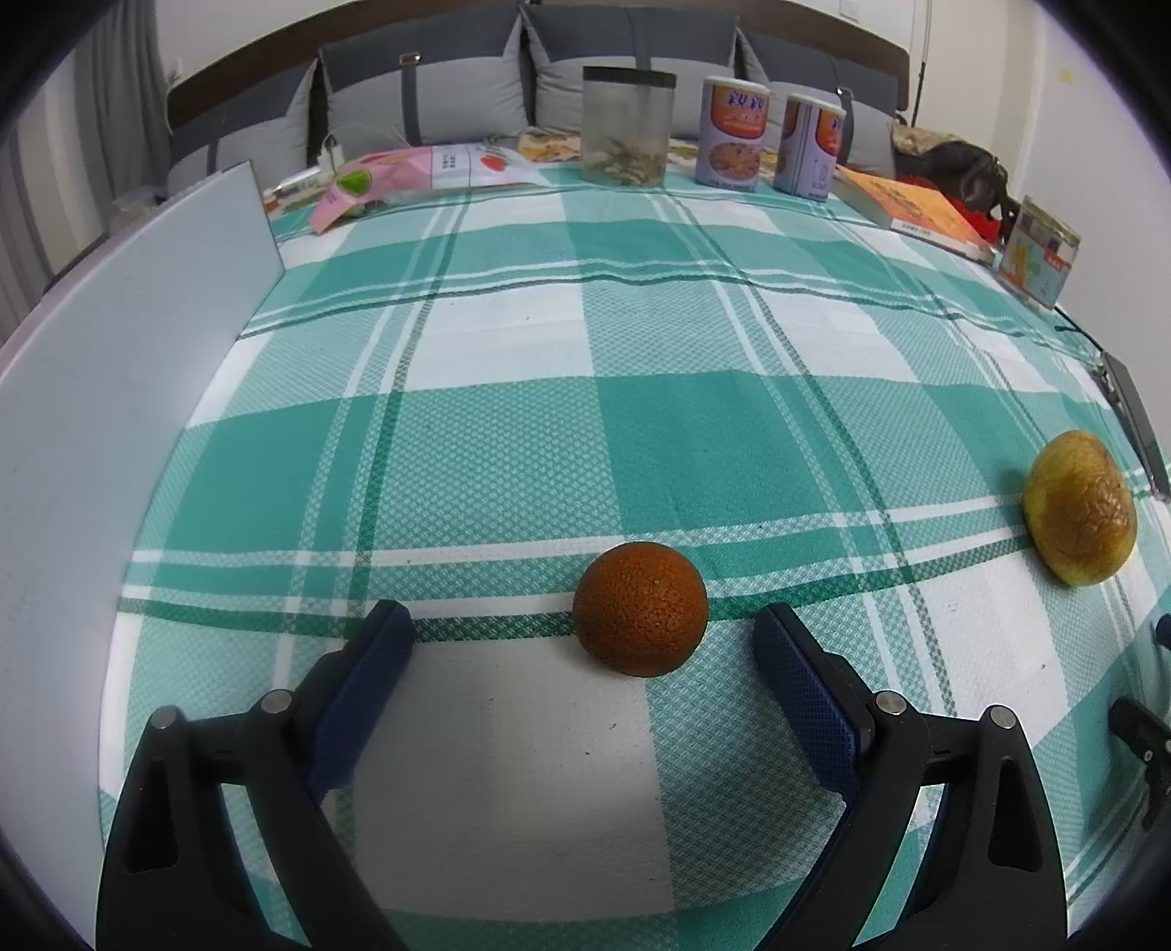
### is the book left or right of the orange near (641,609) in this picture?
right

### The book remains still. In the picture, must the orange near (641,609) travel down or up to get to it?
up

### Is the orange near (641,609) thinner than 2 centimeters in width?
no

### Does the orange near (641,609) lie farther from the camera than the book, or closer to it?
closer

